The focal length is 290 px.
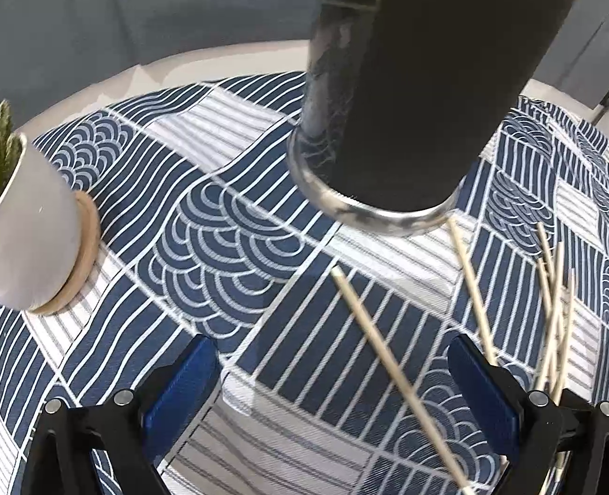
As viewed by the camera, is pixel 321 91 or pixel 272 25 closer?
pixel 321 91

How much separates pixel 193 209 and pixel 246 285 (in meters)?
0.05

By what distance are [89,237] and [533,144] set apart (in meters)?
0.39

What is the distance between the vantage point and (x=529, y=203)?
0.602 ft

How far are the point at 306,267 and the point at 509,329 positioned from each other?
12.3 centimetres

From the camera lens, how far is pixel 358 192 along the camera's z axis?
0.14m

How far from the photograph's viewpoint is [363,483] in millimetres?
94

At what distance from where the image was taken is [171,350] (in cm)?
11.6

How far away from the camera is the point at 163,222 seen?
0.476 ft

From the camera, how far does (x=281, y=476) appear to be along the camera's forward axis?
0.308 ft

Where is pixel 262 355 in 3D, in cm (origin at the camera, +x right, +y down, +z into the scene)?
(-1.9, 4.7, 11.9)

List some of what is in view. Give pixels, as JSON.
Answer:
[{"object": "potted cactus", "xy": [11, 213]}]

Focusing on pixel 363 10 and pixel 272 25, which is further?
pixel 272 25

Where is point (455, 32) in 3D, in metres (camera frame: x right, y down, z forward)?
(0.045, -0.069, 0.063)

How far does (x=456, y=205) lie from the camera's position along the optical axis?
0.17 meters

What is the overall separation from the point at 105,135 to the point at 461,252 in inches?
10.34

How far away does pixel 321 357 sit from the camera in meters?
0.12

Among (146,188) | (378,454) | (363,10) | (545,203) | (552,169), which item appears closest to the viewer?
(363,10)
